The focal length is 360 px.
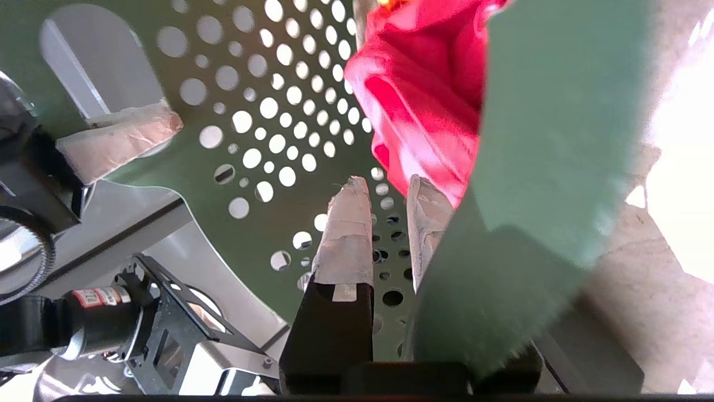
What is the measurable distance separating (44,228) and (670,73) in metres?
0.495

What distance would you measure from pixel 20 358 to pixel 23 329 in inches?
1.20

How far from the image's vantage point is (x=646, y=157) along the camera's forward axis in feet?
1.176

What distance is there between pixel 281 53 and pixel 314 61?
2.9 cm

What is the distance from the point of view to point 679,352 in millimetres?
458

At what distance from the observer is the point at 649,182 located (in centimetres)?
37.2

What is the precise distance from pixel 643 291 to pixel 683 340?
0.080 meters

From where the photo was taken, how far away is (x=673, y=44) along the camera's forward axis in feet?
0.988

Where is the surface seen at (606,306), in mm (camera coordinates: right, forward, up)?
(343, 489, -145)

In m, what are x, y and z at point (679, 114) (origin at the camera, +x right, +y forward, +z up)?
(0.295, 0.324, 0.079)

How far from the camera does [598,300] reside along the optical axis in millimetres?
492

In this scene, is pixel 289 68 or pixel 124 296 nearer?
pixel 289 68

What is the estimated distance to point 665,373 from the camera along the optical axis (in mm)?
491

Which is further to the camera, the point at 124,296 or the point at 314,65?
the point at 124,296

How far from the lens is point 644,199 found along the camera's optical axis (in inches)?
15.11

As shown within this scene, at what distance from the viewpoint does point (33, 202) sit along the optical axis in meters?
0.213

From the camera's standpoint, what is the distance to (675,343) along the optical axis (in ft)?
1.493

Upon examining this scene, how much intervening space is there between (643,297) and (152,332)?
647 mm

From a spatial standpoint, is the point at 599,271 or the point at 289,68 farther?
the point at 599,271

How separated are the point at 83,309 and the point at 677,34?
685 mm

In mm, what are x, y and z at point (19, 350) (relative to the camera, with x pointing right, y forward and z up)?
(-370, 392, -163)
